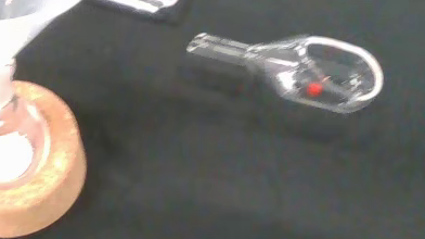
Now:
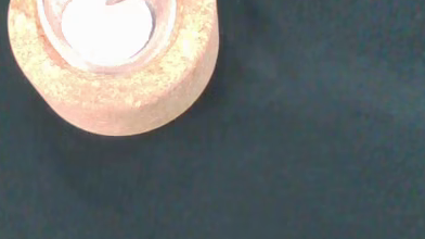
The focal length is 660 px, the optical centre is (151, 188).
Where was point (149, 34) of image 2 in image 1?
[31, 158]
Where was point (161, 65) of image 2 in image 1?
[40, 178]
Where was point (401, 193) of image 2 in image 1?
out of view
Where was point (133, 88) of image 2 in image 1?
[21, 195]
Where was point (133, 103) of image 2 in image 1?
[23, 205]
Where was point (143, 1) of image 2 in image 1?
[24, 136]
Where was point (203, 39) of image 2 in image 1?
[71, 157]
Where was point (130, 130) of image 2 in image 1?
[22, 231]
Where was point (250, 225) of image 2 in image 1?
out of view
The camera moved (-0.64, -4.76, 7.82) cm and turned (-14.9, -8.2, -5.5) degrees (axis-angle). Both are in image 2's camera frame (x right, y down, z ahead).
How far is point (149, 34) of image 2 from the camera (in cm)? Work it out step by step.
In image 1: (31, 158)
Lens distortion: small
With the camera's turn undone = (31, 158) rotated by (14.9, 8.2, 5.5) degrees = (136, -26)
Disparity in y = -26 - 34 = -60 px
Pixels from centre = -26 - 188 = -214 px
Depth = (focal length × move down - pixels from centre × move ahead) / disparity = (660 × (-4.76) - (-214) × 7.82) / (-60) = (-3141.6 - (-1673.48)) / (-60) = -1468.12 / (-60) = 24.5 cm
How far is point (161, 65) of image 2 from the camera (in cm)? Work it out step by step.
In image 1: (40, 178)
Lens distortion: small
With the camera's turn undone = (40, 178) rotated by (14.9, 8.2, 5.5) degrees = (143, -4)
Disparity in y = -4 - 65 = -69 px
Pixels from centre = -4 - 188 = -192 px
Depth = (focal length × move down - pixels from centre × move ahead) / disparity = (660 × (-4.76) - (-192) × 7.82) / (-69) = (-3141.6 - (-1501.44)) / (-69) = -1640.16 / (-69) = 23.8 cm
